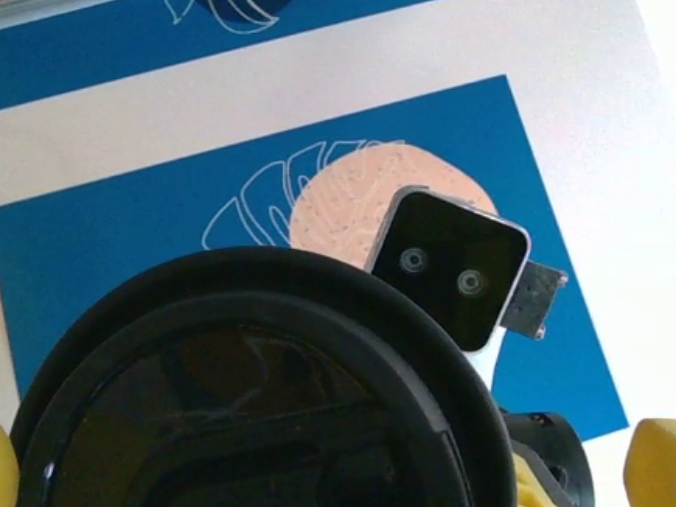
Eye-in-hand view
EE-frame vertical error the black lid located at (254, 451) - up 0.7 cm
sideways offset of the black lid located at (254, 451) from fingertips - left 0.9 cm
